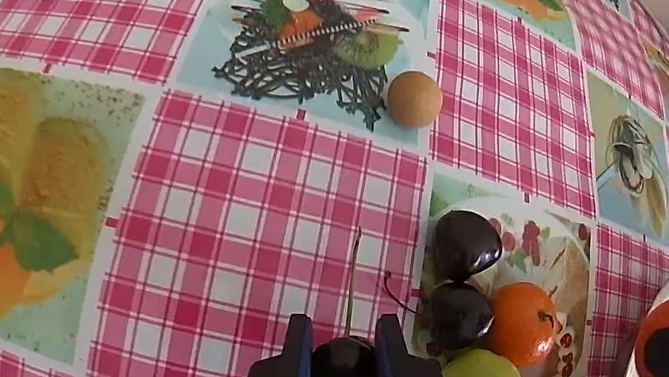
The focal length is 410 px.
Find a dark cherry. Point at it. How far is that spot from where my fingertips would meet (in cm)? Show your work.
Where the fingertips would meet: at (338, 329), depth ≈ 13.1 cm
Dark cherry: at (466, 244), depth ≈ 15.8 cm
Forward = object depth - fingertip depth = 15.8 - 13.1 = 2.7 cm
Right of the fingertips ≈ 5.2 cm
Down from the fingertips ≈ -2.6 cm
Distance = √(forward² + right² + down²) = √(2.7² + 5.2² + (-2.6)²) = 6.4 cm
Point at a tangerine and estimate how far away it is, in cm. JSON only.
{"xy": [525, 325], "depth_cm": 15.1}
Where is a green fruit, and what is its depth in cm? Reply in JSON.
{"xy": [481, 376], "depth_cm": 13.8}
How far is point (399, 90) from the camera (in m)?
0.17
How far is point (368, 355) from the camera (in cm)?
11.6
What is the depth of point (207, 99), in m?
0.16
